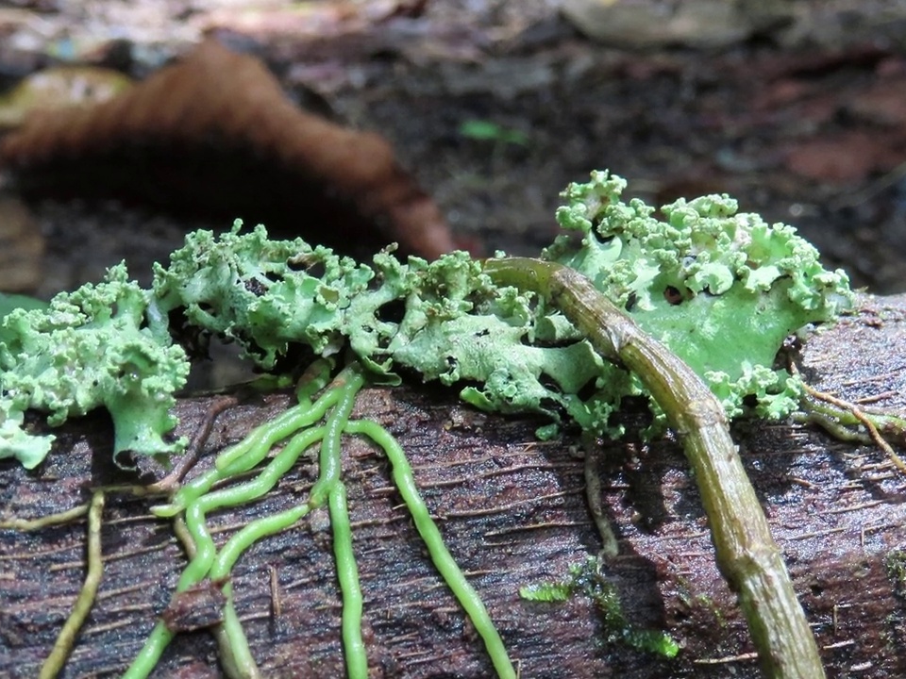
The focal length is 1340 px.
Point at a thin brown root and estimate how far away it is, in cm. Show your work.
Location: (83, 594)
Endpoints: (57, 674), (106, 495)
Span in pixels = √((106 - 57)² + (674 - 495)²) = 186 px
True span ≈ 1.9 cm
Depth = focal length × true span / span in pixels = 1340 × 1.9 / 186 = 13.7 cm
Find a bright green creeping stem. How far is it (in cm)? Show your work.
Location: (342, 524)
Endpoints: (342, 372), (352, 677)
Span in pixels = √((352 - 342)² + (677 - 372)²) = 305 px
True span ≈ 3.4 cm
Depth = focal length × true span / span in pixels = 1340 × 3.4 / 305 = 14.9 cm
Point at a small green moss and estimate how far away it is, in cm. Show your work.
Location: (605, 606)
Endpoints: (526, 585), (676, 654)
Span in pixels = √((676 - 526)² + (654 - 585)²) = 165 px
True span ≈ 1.8 cm
Depth = focal length × true span / span in pixels = 1340 × 1.8 / 165 = 14.6 cm
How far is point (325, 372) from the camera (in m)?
0.160
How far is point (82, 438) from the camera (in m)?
0.150
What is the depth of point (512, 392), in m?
0.154
